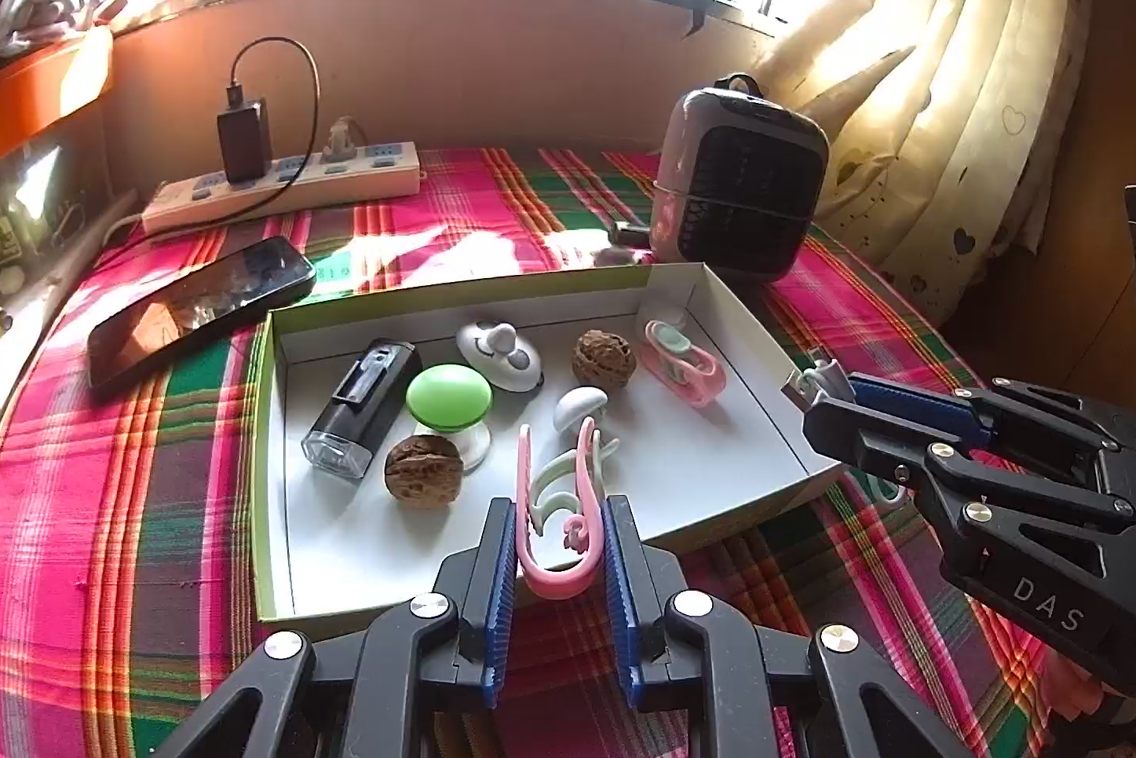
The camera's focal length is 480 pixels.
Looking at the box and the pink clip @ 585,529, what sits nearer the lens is the pink clip.
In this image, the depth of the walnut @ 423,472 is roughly seven inches.
